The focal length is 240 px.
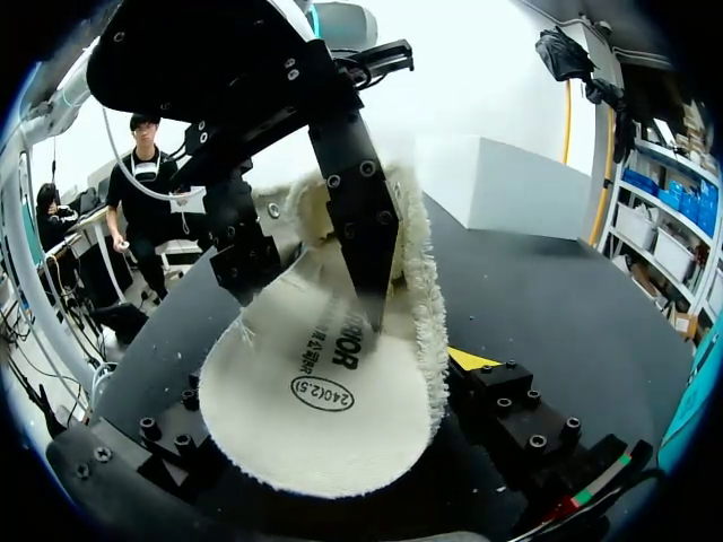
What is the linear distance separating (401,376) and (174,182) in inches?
5.40

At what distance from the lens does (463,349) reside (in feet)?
0.46

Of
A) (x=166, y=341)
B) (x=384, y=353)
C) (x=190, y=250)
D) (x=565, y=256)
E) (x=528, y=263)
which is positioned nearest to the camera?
(x=384, y=353)

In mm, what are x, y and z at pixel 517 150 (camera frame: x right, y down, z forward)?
(232, -173, 266)

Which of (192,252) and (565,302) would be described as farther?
(192,252)

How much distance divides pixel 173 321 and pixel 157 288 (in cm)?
139.0

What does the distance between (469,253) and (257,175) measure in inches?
61.40

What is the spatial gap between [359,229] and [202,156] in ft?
0.26

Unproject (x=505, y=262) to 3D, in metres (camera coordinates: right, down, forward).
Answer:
(0.172, -0.006, 0.247)

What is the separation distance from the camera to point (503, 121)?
1103mm

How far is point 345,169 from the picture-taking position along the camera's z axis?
0.08m

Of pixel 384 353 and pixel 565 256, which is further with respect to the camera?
pixel 565 256

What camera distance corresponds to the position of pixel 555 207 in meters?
0.31

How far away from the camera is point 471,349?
0.14m

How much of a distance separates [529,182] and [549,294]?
0.20 metres

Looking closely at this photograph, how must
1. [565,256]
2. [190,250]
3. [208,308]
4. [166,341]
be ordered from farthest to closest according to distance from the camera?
1. [190,250]
2. [565,256]
3. [208,308]
4. [166,341]

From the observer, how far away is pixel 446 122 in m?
1.12

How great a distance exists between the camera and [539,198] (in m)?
0.30

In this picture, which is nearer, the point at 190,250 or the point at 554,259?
the point at 554,259

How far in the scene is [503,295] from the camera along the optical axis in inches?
7.55

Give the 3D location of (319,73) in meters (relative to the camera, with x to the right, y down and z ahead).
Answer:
(-0.016, -0.071, 0.065)

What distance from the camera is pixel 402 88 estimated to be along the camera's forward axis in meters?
1.02

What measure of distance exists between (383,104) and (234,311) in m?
1.31
